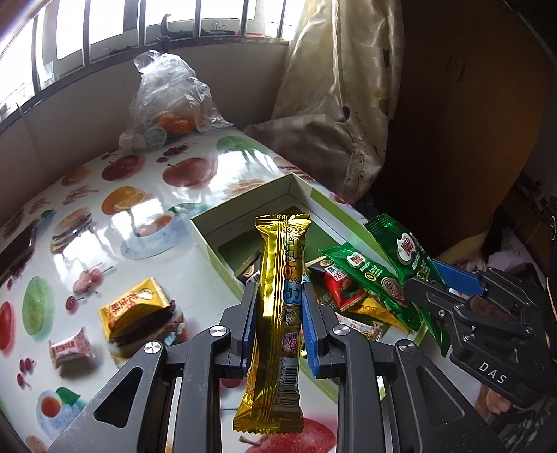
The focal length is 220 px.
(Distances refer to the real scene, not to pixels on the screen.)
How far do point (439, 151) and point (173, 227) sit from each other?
861mm

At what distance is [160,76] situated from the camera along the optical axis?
277 millimetres

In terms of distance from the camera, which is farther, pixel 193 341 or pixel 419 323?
pixel 419 323

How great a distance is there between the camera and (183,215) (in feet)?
0.853

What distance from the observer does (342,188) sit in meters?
0.578

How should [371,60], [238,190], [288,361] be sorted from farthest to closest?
1. [371,60]
2. [238,190]
3. [288,361]

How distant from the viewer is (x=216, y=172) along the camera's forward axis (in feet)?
1.073

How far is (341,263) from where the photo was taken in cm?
20.8

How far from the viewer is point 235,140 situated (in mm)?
395

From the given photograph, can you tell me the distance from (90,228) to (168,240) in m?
0.140

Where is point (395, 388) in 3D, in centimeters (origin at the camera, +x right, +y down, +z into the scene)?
(4.1, 5.5, 5.1)

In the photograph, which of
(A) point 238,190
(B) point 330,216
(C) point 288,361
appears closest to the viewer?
(C) point 288,361

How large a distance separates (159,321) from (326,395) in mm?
168

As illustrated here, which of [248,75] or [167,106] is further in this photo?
[248,75]

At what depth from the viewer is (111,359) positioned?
132mm

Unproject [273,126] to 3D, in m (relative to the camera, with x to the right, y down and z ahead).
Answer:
(-0.014, -0.293, 0.588)

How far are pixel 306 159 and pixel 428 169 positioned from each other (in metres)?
0.516

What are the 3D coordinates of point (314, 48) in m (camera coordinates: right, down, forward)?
(0.110, -0.545, 0.493)

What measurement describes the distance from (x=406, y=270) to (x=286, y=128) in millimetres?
534

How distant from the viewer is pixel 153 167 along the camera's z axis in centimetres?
32.7

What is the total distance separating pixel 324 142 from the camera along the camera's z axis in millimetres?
575

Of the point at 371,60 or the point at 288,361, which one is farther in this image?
the point at 371,60

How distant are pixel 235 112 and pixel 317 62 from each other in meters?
0.306
